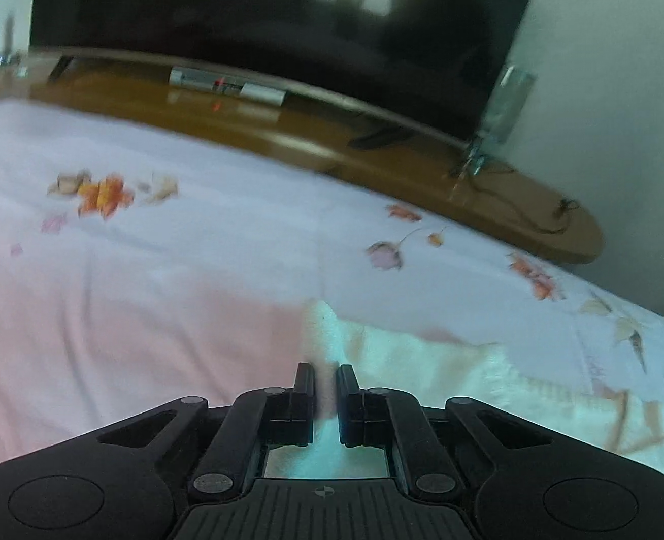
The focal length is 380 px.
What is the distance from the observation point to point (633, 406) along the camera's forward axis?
226 mm

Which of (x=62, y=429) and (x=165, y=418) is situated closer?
(x=165, y=418)

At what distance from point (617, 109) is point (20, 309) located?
1.28 metres

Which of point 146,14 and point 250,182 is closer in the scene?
point 250,182

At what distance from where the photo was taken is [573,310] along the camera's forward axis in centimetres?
31.7

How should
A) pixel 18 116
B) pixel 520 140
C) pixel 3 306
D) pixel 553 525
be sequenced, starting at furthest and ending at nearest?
pixel 520 140 > pixel 18 116 > pixel 3 306 > pixel 553 525

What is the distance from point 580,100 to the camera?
818 mm

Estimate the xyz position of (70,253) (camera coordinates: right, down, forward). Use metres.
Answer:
(-0.158, -0.012, 0.191)

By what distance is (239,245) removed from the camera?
9.68 inches

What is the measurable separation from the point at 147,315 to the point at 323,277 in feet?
0.37

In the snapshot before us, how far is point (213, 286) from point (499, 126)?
86.0 centimetres

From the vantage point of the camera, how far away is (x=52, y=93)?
0.62m

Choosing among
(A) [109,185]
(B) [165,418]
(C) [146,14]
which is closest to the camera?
(B) [165,418]

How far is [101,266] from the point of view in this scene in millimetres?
193

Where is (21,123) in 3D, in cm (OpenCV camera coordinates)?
(-33.3, -16.2, 28.3)

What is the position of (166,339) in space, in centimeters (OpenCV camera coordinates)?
(-8.2, 3.4, 17.4)

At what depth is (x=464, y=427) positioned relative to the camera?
8.0 centimetres

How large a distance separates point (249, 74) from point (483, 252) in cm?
63.8

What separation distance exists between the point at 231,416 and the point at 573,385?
0.26 m

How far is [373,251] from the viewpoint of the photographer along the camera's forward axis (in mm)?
289

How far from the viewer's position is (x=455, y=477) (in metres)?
0.06

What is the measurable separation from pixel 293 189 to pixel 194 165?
90 millimetres

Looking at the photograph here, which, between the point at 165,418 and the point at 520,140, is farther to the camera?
the point at 520,140
